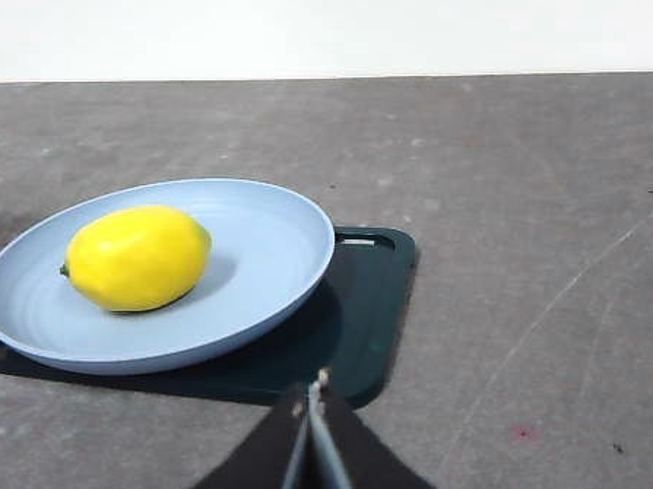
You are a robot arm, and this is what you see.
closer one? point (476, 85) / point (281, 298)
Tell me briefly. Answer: Comparing point (476, 85) and point (281, 298), the smaller distance from the camera belongs to point (281, 298).
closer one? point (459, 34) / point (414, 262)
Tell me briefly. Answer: Comparing point (459, 34) and point (414, 262), the smaller distance from the camera belongs to point (414, 262).
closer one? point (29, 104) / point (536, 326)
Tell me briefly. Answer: Comparing point (29, 104) and point (536, 326), the smaller distance from the camera belongs to point (536, 326).
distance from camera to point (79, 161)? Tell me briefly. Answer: In this image, the depth of point (79, 161) is roughly 0.600 metres.
